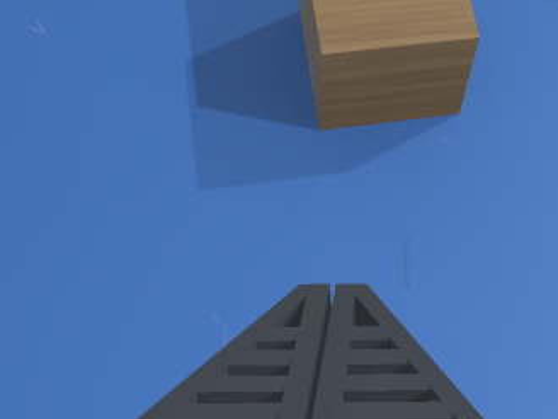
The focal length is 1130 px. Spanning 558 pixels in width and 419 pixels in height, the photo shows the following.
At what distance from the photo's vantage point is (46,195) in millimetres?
226

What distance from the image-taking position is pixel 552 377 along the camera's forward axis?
0.685ft

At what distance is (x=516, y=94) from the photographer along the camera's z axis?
233 mm

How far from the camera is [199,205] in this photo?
22.4 centimetres

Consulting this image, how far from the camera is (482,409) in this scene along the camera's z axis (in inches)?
8.14

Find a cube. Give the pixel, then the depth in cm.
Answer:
(385,19), 20.7 cm
